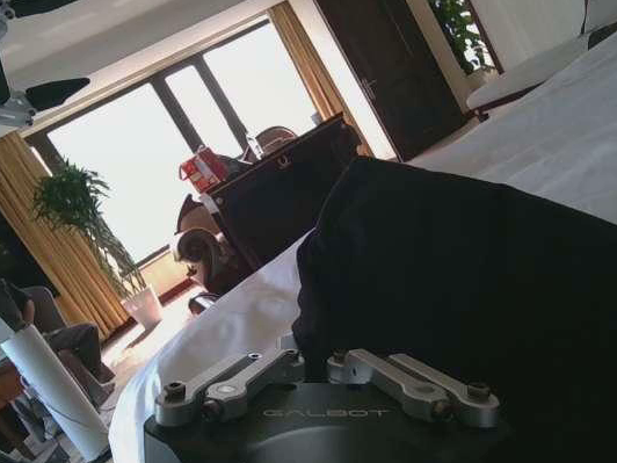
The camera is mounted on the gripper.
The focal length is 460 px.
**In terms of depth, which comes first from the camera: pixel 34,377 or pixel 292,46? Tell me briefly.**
The closer one is pixel 34,377.

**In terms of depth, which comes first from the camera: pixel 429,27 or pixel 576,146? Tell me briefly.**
The closer one is pixel 576,146.

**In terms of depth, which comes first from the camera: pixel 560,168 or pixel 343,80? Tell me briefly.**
The closer one is pixel 560,168.

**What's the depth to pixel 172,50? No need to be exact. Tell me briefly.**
4.6 m.

